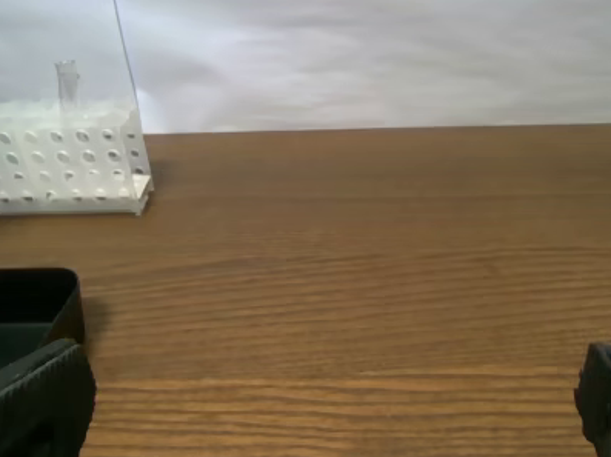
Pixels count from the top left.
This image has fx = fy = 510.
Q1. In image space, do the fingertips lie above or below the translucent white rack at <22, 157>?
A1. below

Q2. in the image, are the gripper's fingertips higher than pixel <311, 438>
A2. yes

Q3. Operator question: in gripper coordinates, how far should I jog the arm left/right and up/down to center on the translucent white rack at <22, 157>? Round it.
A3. 28 centimeters left / 9 centimeters down

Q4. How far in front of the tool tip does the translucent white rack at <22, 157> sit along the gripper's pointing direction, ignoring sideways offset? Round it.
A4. 34 centimeters

